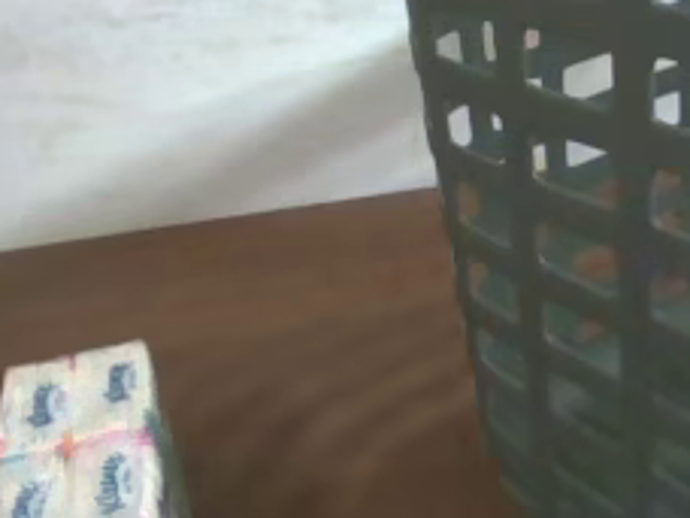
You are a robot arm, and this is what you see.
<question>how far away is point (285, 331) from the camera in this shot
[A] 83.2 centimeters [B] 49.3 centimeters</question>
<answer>[B]</answer>
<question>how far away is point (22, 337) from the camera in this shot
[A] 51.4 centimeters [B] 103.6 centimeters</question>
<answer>[A]</answer>
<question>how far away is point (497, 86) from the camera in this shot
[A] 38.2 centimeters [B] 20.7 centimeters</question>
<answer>[B]</answer>
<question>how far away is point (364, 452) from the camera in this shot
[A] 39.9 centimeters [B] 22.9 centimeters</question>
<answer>[A]</answer>
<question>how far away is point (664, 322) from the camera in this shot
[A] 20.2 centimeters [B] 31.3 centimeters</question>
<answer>[A]</answer>
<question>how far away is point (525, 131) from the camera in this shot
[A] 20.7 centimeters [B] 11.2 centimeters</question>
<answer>[A]</answer>
